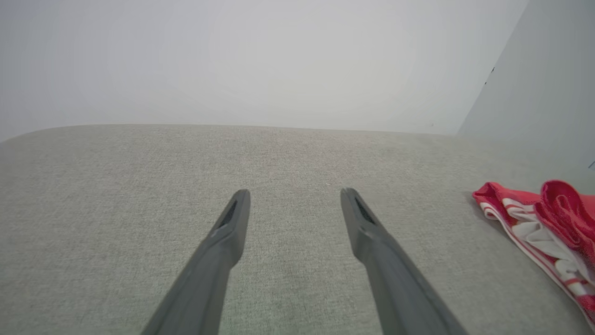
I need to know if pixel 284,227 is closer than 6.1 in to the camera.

No.

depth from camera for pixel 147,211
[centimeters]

That's 20.3 cm.

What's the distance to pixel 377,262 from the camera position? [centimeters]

Close to 6.9 cm.

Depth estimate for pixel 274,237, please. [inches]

About 7.5 in.

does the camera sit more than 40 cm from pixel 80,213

No.

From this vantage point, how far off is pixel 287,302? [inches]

Depth: 5.9 in.

